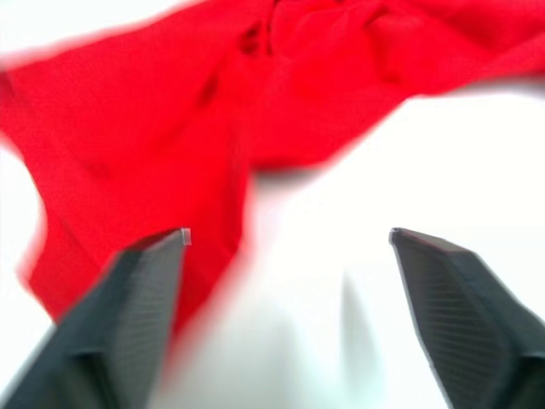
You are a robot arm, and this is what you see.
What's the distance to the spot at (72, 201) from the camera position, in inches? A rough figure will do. 5
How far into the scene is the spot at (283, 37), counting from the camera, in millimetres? 188
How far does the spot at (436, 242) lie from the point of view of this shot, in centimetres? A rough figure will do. 8
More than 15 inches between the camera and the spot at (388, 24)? nope
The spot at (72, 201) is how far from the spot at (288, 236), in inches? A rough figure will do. 4
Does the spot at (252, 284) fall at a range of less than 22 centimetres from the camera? yep
